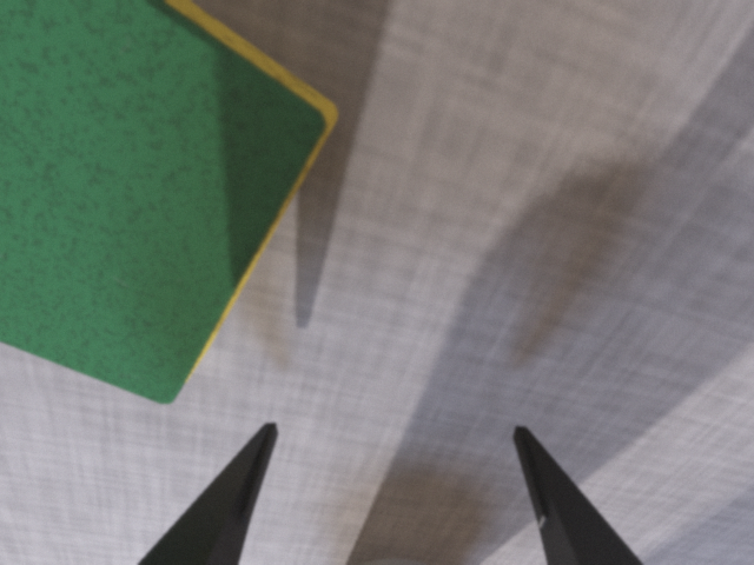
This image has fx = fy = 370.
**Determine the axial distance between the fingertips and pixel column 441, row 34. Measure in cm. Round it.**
Approx. 2 cm.

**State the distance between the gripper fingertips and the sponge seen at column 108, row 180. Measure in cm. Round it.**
It measures 10 cm.

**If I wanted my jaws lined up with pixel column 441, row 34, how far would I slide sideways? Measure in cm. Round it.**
Approximately 1 cm right.

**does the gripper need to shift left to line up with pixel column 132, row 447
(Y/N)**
Y

